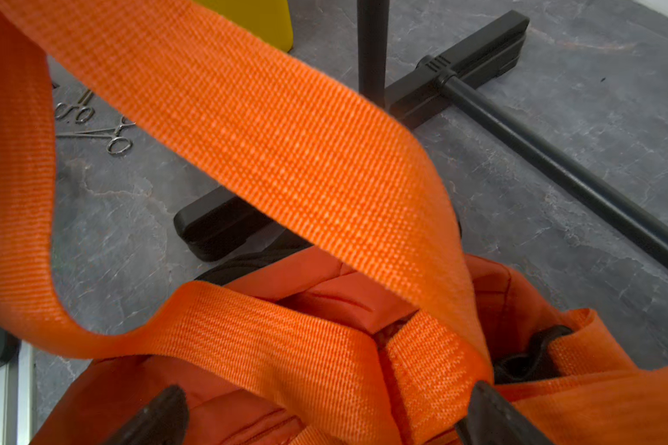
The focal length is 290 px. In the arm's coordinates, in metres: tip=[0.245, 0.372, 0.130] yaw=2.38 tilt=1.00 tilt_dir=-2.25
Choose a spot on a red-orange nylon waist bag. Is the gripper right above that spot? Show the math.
Red-orange nylon waist bag: at (345, 356)
Going straight down, the gripper lands at: (327, 406)
Error right in the image ≈ 0.007 m
Error up in the image ≈ 0.015 m
Image right, in the arm's axes = (cos(yaw), sin(yaw)) = (cos(2.38), sin(2.38)) = (-0.724, 0.690)
Image up, in the arm's axes = (-sin(yaw), cos(yaw)) = (-0.690, -0.724)
Move = error right × image right + error up × image up = 0.007 × (-0.724, 0.690) + 0.015 × (-0.690, -0.724) = (-0.015, -0.006) m
Goal = tip + move = (0.245, 0.372) + (-0.015, -0.006) = (0.230, 0.366) m
Distance to move = √((-0.015)² + (-0.006)²) = 0.016 m
Lined up (within 0.02 m)? 0.016 < 0.02, so yes
